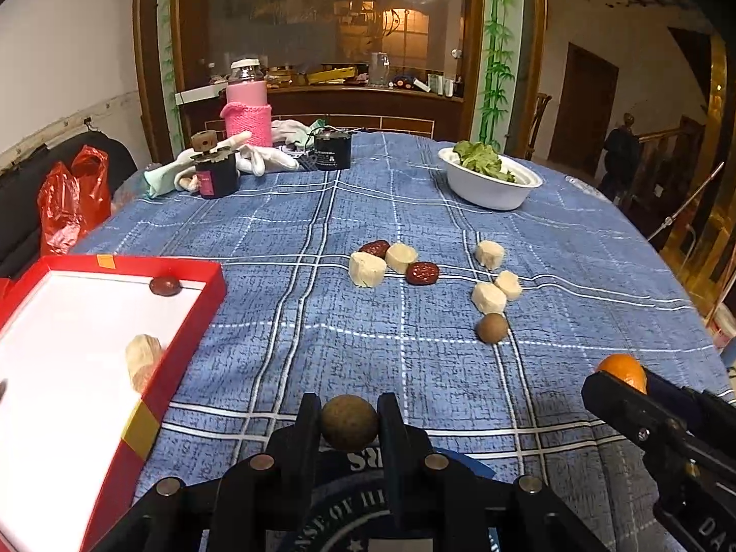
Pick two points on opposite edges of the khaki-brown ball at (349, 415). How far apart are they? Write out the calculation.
Real size ≈ 2.2 cm
Edges: (349, 394), (349, 453)
Size in pixels = 453 - 394 = 59 px
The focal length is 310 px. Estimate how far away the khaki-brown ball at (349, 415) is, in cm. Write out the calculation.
Depth = focal length × real size / size in pixels = 310 × 2.2 / 59 = 11.6 cm
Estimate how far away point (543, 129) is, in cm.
334.8
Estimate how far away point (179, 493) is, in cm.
6.2
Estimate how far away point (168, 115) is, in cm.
118.6
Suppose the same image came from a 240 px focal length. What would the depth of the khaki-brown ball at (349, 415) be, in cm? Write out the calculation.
Depth = focal length × real size / size in pixels = 240 × 2.2 / 59 = 8.9 cm
